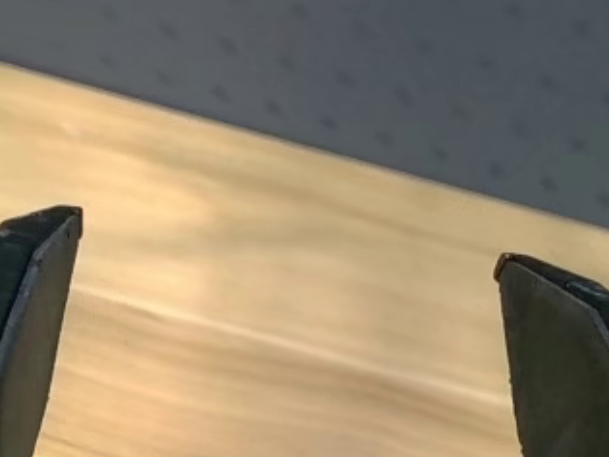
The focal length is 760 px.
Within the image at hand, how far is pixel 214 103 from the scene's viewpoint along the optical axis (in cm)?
30.7

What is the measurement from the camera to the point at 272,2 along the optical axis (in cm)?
26.9

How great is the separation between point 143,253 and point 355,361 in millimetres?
81

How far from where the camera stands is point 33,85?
11.95 inches

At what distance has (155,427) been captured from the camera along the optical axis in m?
0.22

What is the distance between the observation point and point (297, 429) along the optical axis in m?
0.23

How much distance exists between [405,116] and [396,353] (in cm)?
9.8

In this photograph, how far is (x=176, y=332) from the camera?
245mm

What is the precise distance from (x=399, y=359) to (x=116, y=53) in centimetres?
15.9

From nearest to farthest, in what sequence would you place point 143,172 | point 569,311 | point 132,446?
point 569,311
point 132,446
point 143,172

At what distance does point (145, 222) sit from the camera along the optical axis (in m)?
0.27

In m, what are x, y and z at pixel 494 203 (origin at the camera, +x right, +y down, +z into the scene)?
(0.073, -0.010, 0.304)

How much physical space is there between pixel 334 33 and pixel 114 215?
10.3cm

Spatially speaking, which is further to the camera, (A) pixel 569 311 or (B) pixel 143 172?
(B) pixel 143 172

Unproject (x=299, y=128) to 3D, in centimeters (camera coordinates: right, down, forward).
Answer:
(-0.3, -4.1, 31.2)

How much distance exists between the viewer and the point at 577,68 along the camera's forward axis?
277 mm

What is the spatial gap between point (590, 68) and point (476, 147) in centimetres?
5.3

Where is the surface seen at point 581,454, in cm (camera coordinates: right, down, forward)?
(3.4, 2.8, 9.7)

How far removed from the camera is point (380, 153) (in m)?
0.32

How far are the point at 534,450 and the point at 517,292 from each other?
0.078 feet

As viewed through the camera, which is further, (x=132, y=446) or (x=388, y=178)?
(x=388, y=178)

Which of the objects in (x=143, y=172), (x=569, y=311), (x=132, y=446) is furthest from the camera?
(x=143, y=172)

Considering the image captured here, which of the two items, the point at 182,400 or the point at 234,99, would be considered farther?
the point at 234,99
